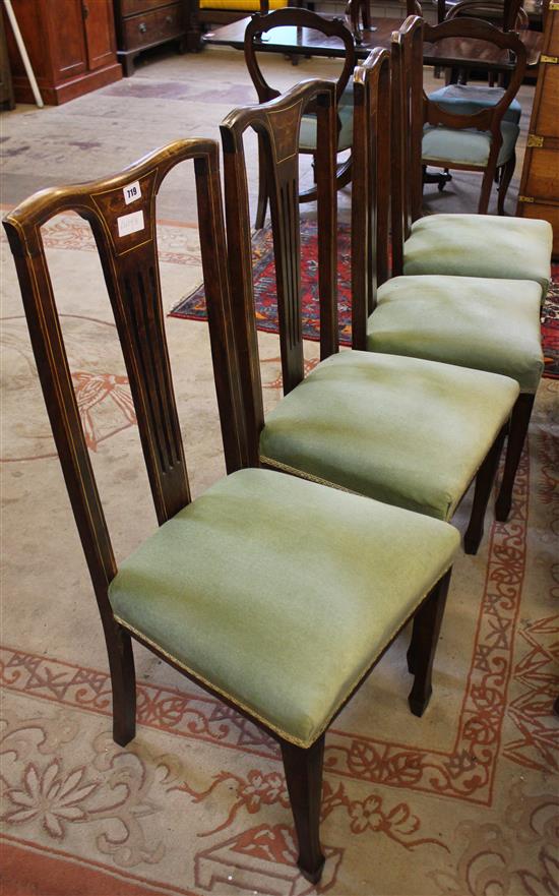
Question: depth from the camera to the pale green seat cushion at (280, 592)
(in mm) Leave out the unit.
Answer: 2012

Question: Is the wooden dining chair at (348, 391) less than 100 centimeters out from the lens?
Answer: No

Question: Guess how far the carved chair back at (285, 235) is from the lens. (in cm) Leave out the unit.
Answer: 240.7

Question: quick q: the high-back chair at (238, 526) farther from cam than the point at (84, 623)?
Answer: No

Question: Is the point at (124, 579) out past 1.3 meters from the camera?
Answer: Yes

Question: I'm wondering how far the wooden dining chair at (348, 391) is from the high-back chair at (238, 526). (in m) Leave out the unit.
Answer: 0.464

